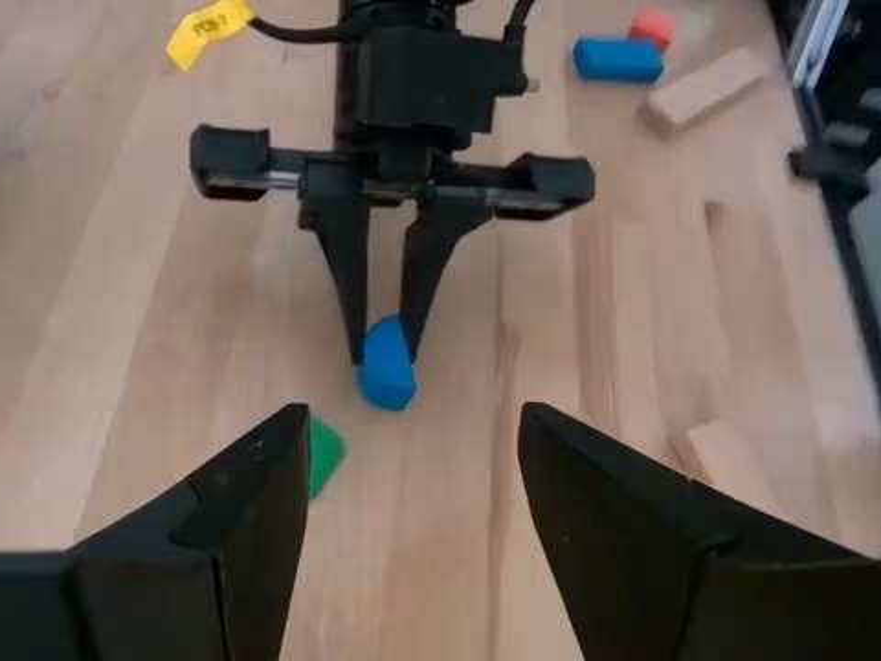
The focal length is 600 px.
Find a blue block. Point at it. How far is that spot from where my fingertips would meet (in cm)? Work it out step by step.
Where the fingertips would meet: at (412, 440), depth ≈ 11.0 cm
Blue block: at (612, 57), depth ≈ 42.5 cm
Ahead = object depth − fingertip depth = 42.5 − 11.0 = 31.5 cm
Right of the fingertips ≈ 17.3 cm
Down from the fingertips ≈ -22.0 cm
Straight-line distance = √(ahead² + right² + down²) = √(31.5² + 17.3² + (-22.0)²) = 42.1 cm
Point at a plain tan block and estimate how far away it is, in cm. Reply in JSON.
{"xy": [713, 450], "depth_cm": 29.9}
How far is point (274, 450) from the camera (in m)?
0.084
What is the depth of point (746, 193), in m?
0.402
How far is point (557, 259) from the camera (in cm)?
35.7
